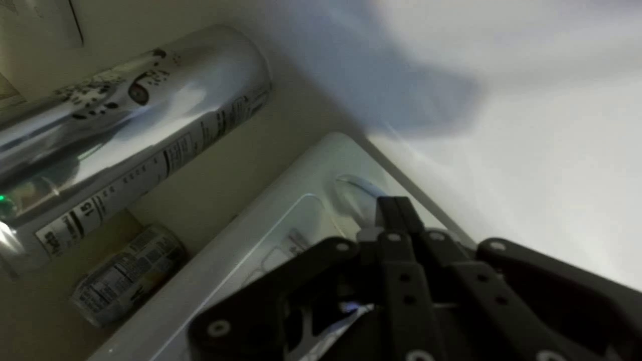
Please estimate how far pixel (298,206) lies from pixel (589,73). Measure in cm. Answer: Around 12.7cm.
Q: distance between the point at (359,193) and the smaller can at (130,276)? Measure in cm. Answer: Around 33.1cm.
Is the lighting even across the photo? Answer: No, the right side is bright while the lower left is much dimmer.
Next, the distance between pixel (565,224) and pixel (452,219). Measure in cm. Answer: Around 5.5cm.
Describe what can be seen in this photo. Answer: A shiny silver can with printed markings lies at the left, with another can below it in a dimmer area. A pale, smooth object with a rounded corner runs through the middle, next to a bright white surface. Black gripper parts with visible screws reach in from the lower right.
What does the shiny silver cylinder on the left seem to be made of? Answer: It seems to be made of metal.
